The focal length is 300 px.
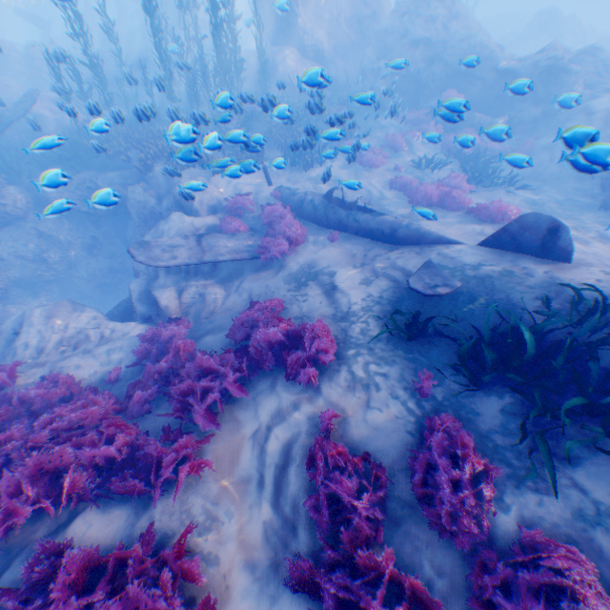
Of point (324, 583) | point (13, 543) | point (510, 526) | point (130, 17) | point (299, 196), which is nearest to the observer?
point (324, 583)

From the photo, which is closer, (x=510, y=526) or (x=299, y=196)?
(x=510, y=526)

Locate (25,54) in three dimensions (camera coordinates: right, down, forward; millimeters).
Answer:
(-20020, -17906, 21828)

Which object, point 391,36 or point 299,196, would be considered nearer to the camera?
point 299,196

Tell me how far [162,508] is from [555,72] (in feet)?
75.4

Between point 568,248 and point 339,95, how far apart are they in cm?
1717

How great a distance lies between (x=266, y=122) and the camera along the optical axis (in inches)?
650

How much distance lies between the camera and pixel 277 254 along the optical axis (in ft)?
30.4

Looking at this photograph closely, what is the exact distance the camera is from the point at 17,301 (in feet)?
44.0

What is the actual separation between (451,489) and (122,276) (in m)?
17.7

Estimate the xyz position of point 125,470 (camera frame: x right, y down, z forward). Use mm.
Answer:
(-2589, 2383, 4395)

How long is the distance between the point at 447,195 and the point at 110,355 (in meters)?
12.4

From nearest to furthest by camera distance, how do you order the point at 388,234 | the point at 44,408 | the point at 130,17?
the point at 44,408, the point at 388,234, the point at 130,17

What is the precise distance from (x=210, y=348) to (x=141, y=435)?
2.58 m

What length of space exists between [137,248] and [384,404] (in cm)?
802

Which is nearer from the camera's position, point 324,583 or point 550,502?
point 324,583

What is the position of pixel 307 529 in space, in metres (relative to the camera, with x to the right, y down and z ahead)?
(0.03, 2.89, 3.93)

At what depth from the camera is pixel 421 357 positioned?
535cm

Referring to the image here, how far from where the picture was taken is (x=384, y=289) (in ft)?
23.1

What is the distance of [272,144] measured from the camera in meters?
16.2

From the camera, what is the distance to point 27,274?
537 inches

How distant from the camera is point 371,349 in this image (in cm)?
571

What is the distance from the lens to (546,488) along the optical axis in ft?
12.2
